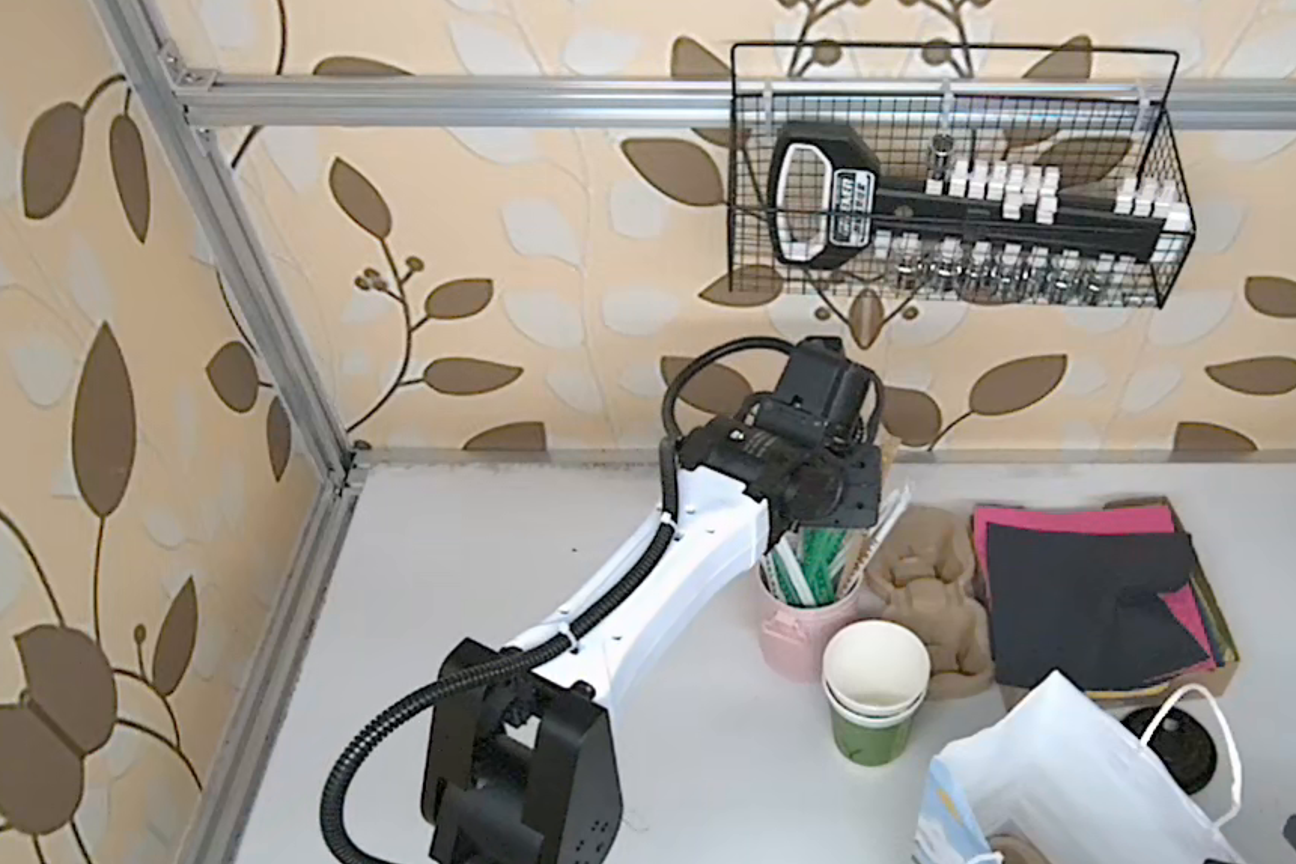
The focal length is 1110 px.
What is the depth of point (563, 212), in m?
1.031
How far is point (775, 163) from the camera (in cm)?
83.1
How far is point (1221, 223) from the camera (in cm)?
103.9
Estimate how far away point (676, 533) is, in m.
0.634
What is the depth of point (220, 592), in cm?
101.5
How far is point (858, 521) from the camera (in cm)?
85.5
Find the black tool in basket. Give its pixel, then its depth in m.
(827, 200), 0.855 m
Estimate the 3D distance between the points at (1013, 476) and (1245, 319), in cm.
27.9
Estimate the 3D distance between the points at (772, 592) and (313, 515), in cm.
59.1
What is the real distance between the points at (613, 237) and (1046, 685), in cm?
60.6
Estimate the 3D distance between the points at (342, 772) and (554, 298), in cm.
70.6
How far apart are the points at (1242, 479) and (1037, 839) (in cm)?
56.7
